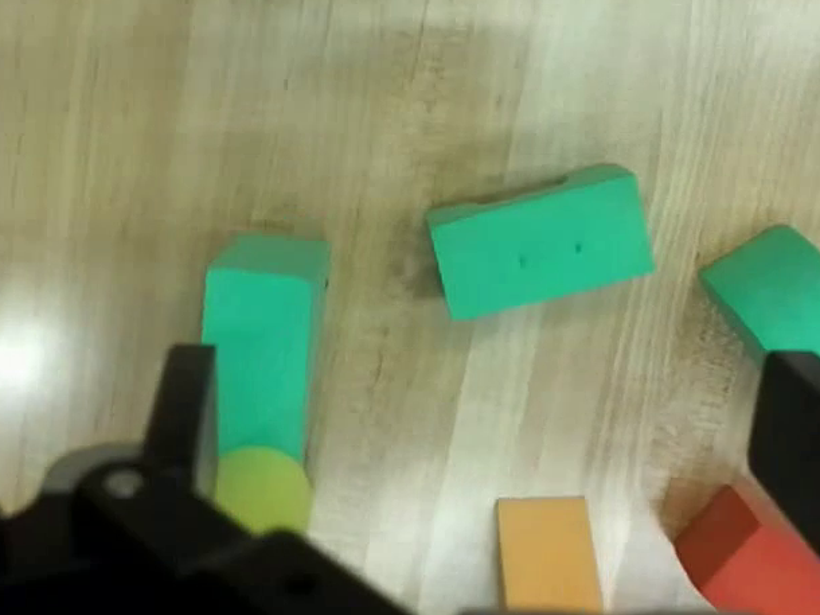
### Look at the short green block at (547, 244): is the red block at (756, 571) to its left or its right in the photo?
right

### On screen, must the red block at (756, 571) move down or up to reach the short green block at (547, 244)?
up

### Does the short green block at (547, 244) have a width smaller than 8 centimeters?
yes

